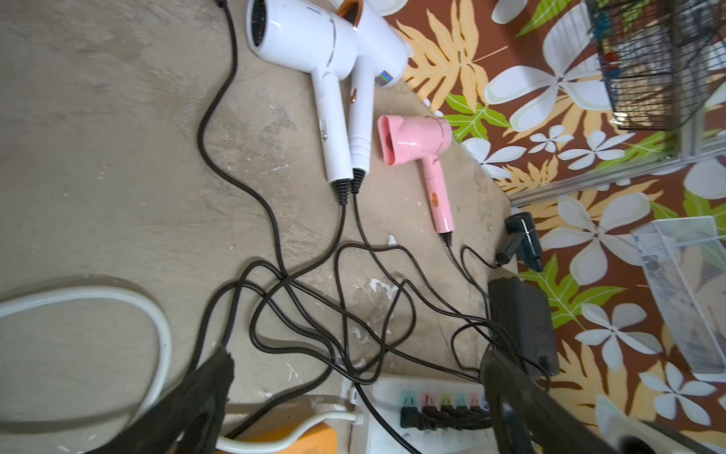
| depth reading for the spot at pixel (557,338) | 68.7cm |
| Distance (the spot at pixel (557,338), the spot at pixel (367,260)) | 66.9cm |
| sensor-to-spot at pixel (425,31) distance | 47.8cm |
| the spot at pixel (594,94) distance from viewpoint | 53.9cm |
